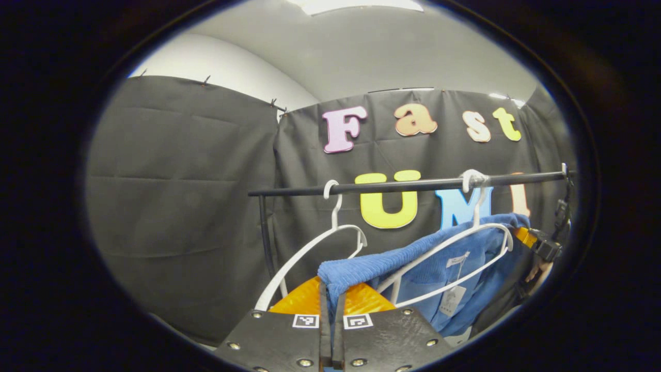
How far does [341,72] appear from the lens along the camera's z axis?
177.3cm

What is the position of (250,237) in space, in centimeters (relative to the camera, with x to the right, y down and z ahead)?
(-44.9, 32.2, 82.0)

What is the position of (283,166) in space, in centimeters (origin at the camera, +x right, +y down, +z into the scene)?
(-29.0, -15.5, 99.9)

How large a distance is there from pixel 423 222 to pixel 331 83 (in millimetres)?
2434

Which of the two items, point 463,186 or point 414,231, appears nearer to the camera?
point 463,186

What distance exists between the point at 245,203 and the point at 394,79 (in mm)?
2456

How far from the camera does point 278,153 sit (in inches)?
41.09

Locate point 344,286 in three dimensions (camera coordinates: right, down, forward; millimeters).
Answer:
(10, 80, 98)

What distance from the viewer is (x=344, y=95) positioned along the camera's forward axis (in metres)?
2.29

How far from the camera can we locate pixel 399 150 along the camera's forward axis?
801 millimetres

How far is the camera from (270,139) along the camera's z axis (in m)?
1.07

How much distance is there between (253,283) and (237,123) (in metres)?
1.14

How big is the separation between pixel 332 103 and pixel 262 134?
21.47 inches

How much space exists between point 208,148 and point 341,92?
227.0 cm

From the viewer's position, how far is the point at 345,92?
221.1cm

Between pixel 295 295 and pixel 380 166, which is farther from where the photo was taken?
pixel 380 166

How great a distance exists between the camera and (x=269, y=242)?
0.40 m

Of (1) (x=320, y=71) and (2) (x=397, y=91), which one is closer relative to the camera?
(2) (x=397, y=91)

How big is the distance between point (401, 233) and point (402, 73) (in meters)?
2.26

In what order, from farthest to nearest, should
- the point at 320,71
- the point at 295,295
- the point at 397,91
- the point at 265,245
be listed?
the point at 320,71 > the point at 397,91 > the point at 265,245 > the point at 295,295

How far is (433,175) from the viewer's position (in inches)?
27.95

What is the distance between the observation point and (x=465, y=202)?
609mm

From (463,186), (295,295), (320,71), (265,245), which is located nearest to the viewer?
(295,295)
